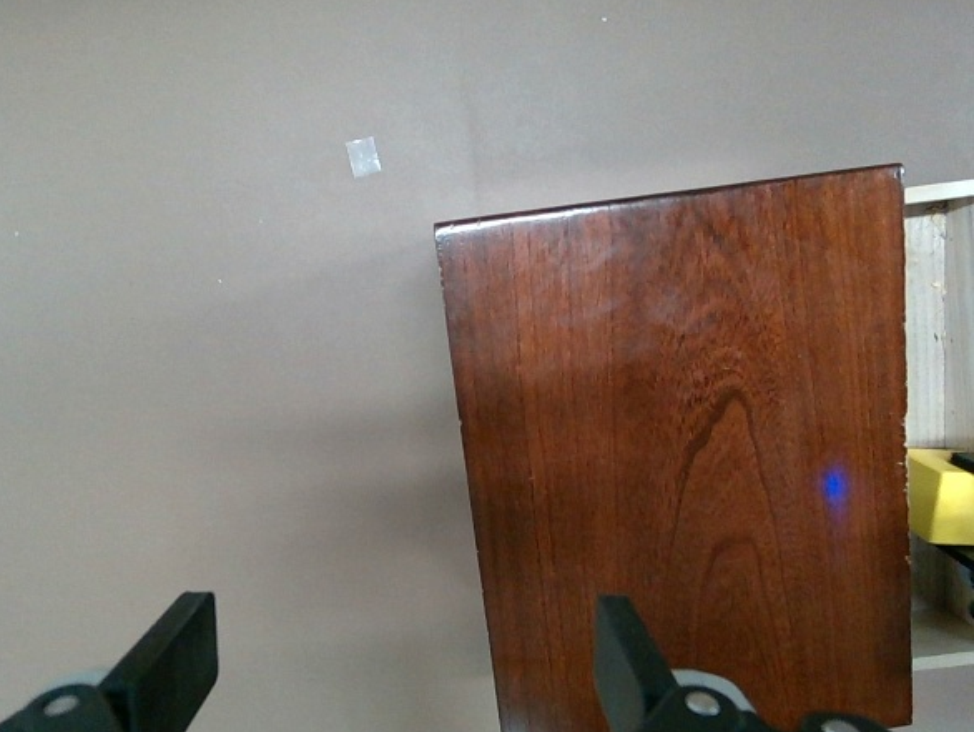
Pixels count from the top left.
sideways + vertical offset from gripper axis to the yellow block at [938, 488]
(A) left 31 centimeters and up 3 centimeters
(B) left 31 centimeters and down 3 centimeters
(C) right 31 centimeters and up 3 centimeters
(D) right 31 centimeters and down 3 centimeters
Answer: D
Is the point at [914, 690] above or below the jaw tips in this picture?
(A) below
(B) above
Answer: A
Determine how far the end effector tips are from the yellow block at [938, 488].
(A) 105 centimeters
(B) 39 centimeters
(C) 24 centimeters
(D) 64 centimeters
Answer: B
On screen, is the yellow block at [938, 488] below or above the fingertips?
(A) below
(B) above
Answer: B
